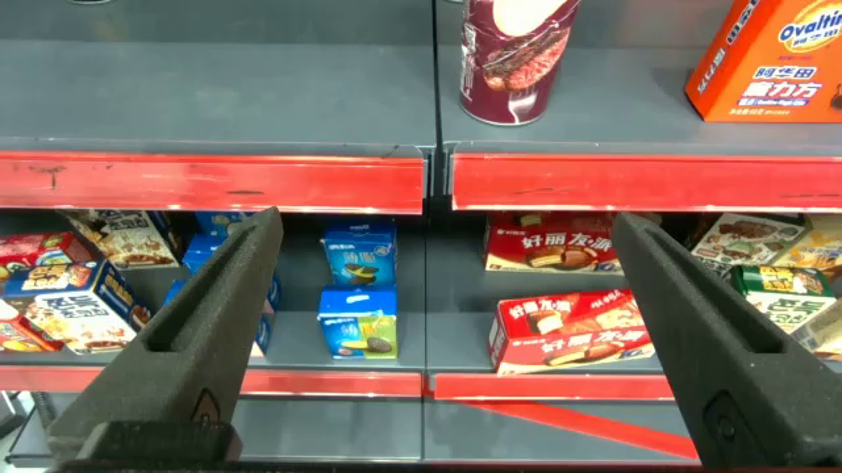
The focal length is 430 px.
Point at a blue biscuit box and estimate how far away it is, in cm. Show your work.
Position in the image: (361, 247)
Endpoints: (326, 254), (395, 254)
Span in pixels = 395 − 326 = 69 px
Physical span ≈ 9.0 cm
Depth = focal length × physical span / span in pixels = 430 × 9.0 / 69 = 56.1 cm
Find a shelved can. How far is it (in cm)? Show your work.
Position in the image: (516, 30)
Endpoints: (462, 60), (560, 62)
Span in pixels = √((560 − 462)² + (62 − 60)²) = 98 px
Physical span ≈ 6.3 cm
Depth = focal length × physical span / span in pixels = 430 × 6.3 / 98 = 27.6 cm
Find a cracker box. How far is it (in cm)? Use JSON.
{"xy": [767, 76], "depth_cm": 27.0}
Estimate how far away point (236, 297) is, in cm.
9.1
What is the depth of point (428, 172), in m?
0.319
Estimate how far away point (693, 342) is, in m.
0.088
